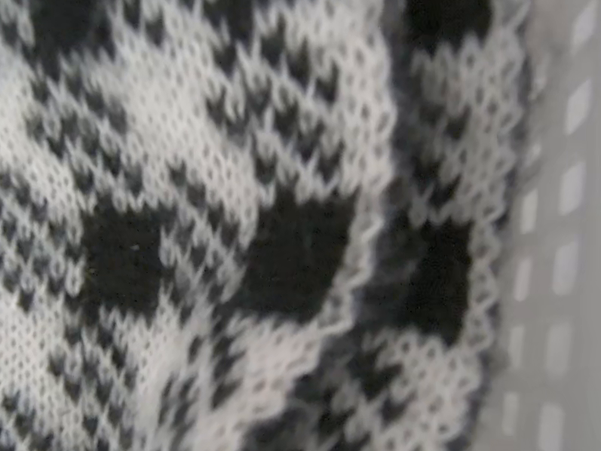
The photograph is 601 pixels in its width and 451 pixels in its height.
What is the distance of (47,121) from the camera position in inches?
3.93

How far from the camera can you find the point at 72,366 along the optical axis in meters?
0.11

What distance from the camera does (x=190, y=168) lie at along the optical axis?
92 mm

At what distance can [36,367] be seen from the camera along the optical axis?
10.9cm

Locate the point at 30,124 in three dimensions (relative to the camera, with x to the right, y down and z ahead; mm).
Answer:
(-55, -19, 101)

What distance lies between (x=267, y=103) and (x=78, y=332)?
0.209 ft

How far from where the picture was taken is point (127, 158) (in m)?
0.10

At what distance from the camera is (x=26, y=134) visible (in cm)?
10.4

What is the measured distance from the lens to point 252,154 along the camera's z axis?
87 millimetres

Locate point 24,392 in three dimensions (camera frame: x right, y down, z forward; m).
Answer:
(-0.065, 0.037, 0.109)

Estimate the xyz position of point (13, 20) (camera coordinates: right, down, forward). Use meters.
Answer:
(-0.058, -0.038, 0.102)

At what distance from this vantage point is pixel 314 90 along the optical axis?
0.08 m

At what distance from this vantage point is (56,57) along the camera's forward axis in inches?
3.88
